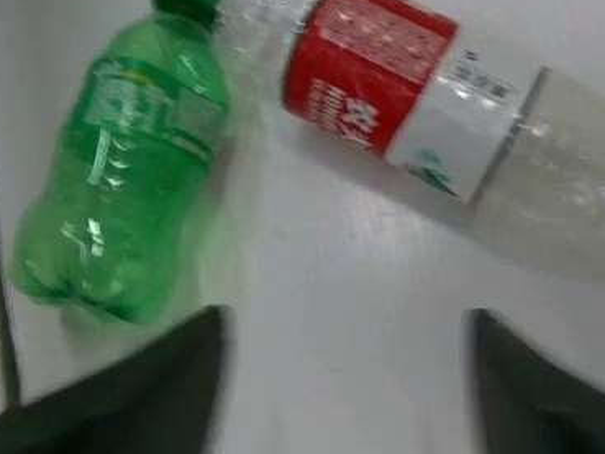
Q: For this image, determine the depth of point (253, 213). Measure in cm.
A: approx. 29.8cm
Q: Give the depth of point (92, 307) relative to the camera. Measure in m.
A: approx. 0.254m
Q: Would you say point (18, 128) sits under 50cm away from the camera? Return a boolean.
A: true
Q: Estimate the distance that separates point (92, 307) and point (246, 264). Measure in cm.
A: approx. 6.9cm
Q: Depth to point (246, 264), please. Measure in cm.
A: approx. 29.4cm
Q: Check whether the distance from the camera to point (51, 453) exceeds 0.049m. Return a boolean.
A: true
